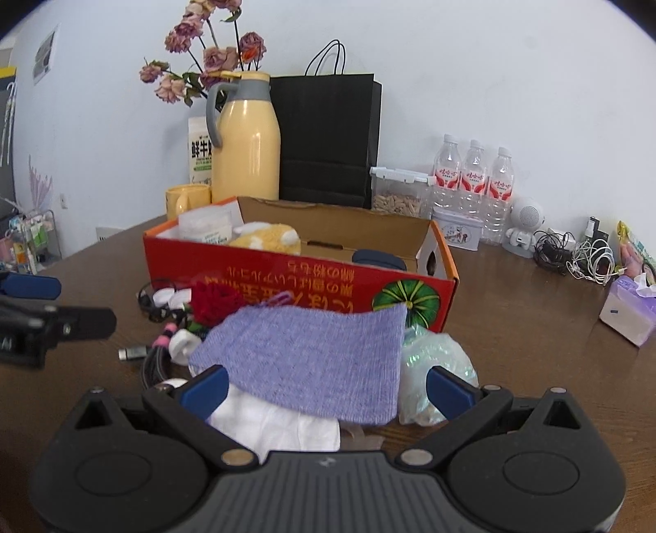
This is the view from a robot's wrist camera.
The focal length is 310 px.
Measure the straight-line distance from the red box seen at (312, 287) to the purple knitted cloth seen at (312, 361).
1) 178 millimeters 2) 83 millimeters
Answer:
2) 83 millimeters
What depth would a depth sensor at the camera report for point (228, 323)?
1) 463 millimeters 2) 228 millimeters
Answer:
2) 228 millimeters
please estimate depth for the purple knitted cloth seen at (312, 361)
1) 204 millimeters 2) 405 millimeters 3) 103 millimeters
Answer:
1) 204 millimeters
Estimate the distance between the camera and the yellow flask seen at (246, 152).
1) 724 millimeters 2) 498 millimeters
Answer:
2) 498 millimeters
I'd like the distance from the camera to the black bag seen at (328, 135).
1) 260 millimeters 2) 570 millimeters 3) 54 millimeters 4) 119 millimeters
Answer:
2) 570 millimeters
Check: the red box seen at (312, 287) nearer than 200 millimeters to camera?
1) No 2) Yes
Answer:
1) No
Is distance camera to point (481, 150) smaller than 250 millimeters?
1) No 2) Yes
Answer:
1) No
